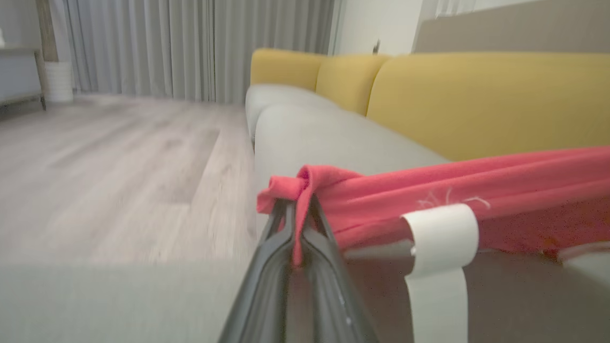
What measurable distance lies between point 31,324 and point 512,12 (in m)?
1.515

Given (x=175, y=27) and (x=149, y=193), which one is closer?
(x=149, y=193)

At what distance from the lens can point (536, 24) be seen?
93.1 cm

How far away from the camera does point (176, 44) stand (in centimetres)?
302.7

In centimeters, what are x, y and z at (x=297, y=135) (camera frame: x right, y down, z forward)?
(-2.3, -10.8, 79.9)

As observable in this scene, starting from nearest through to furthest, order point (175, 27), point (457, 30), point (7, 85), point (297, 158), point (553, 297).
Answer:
point (553, 297) < point (297, 158) < point (457, 30) < point (7, 85) < point (175, 27)

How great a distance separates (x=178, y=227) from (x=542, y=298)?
92.3 cm

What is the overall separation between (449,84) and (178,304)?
1012 mm

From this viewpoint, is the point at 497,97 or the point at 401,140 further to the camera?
the point at 401,140

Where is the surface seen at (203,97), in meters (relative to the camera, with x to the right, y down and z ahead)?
(-1.299, -0.949, 3.316)

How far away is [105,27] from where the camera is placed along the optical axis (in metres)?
2.816

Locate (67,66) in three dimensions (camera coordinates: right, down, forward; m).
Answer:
(-2.196, -0.982, 2.287)

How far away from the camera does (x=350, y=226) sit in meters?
0.123

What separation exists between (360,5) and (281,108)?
1867mm

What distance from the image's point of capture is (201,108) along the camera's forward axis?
9.461 ft

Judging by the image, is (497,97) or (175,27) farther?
(175,27)

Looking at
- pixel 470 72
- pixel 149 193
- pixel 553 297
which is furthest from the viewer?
pixel 149 193

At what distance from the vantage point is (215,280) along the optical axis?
0.764 feet

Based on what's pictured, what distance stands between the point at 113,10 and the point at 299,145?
3425mm

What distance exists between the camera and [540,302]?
24.5 centimetres

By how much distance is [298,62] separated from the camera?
2.559 metres

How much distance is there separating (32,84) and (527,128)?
9.915ft

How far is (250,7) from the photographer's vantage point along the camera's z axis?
3.061m
